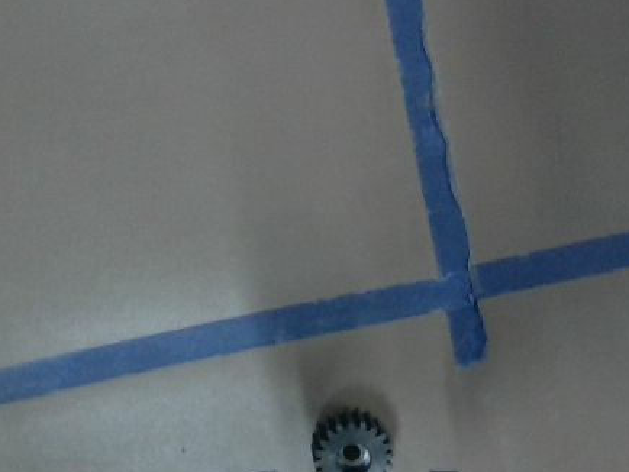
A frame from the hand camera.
The surface at (92, 206) is at a depth of 0.191 metres.
From the viewpoint of this photo, the surface at (406, 420) is 0.191 metres away.
The distance between the camera and the surface at (383, 161) comes out to 0.190 metres.
The distance separating the surface at (92, 206) and the surface at (383, 161) is roughly 0.083 metres.
From the lens, the surface at (89, 194) is about 0.191 metres away.
The surface at (142, 86) has a depth from the camera of 0.190 metres.
